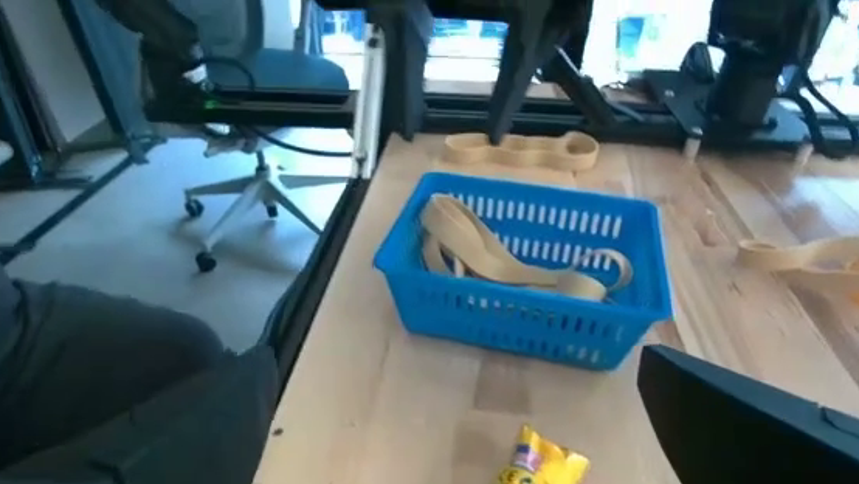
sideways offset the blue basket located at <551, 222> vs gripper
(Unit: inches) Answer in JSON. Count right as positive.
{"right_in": 3.0}
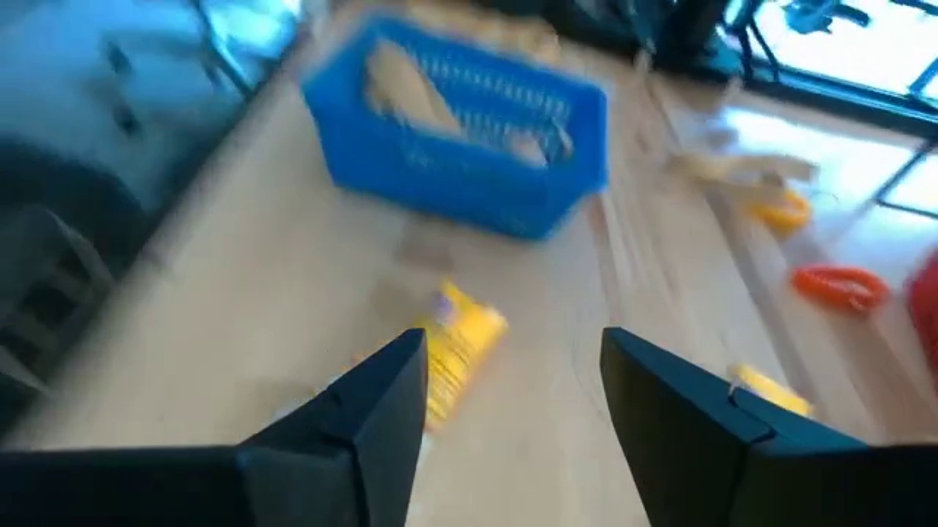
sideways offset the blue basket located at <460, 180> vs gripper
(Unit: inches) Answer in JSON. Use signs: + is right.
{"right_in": -0.8}
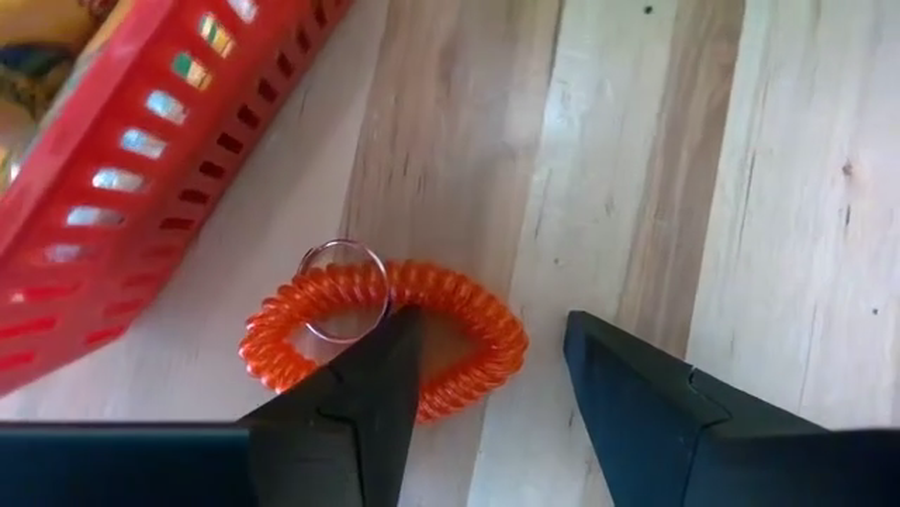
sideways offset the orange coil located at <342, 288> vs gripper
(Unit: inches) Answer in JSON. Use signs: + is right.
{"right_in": -1.3}
